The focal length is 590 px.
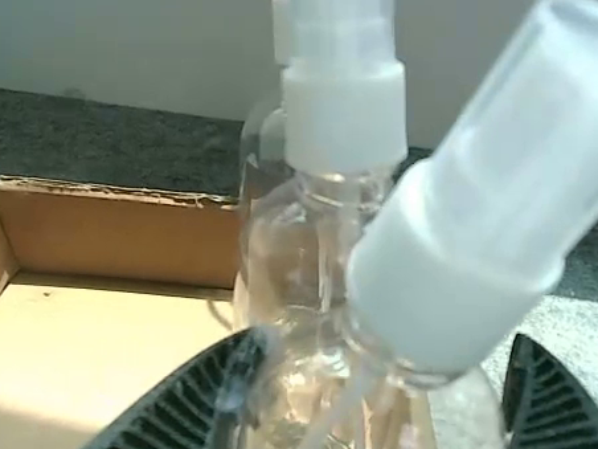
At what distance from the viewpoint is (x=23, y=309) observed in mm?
221

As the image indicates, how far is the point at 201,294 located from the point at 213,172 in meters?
0.092

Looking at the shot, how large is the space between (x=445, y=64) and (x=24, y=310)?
0.232m

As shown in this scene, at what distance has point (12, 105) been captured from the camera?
35.2cm

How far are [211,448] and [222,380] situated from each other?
0.048 ft

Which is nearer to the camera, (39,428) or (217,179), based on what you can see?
(39,428)

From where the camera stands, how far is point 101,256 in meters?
0.234

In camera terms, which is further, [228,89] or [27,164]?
[228,89]

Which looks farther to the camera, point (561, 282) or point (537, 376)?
point (561, 282)

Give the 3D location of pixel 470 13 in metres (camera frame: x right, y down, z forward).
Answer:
(0.087, -0.106, 0.300)

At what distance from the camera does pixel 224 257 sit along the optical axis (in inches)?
9.12

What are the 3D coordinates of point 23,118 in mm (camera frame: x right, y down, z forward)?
(-154, -59, 341)

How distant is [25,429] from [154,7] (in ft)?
0.752

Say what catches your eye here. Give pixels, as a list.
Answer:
- tilted bottle [467,268]

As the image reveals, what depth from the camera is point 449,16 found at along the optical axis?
30.2 cm

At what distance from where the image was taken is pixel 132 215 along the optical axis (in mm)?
227

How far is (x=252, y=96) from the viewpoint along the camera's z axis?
1.134 feet

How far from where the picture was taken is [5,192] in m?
0.219
